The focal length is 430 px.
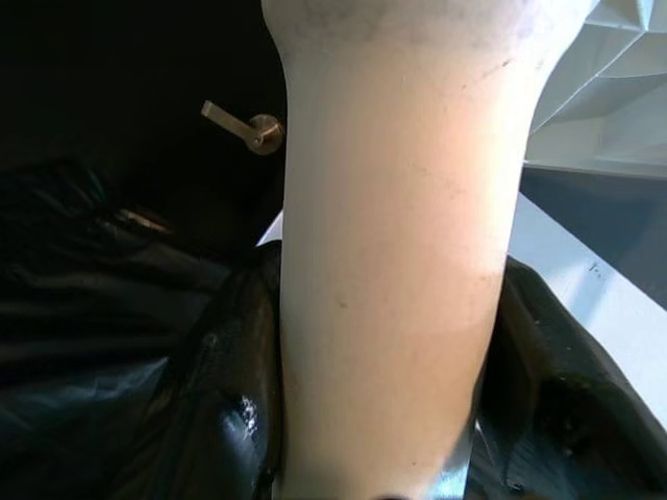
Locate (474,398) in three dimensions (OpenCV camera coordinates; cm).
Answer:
(2.2, 2.4, 6.9)

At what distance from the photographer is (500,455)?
67mm

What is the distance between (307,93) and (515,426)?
0.058 metres

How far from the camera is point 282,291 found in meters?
0.068

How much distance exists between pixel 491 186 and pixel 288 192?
0.030m

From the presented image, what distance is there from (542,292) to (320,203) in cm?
3.9

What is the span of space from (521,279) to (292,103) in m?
0.047

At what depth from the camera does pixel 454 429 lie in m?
0.066

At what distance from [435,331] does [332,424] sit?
22 mm

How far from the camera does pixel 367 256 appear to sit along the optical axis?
2.30 inches

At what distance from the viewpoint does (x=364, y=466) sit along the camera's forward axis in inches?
2.57

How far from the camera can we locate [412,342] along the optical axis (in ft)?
0.198

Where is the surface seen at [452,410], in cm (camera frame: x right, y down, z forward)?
(1.8, 2.5, 6.5)

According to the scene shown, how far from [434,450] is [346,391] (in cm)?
1.7

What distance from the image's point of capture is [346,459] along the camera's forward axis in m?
0.066

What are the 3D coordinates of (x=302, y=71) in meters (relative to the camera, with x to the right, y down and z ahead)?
(-0.005, -0.026, 0.060)

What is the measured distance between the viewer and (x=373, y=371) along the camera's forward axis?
0.201 feet

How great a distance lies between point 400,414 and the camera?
0.206 feet
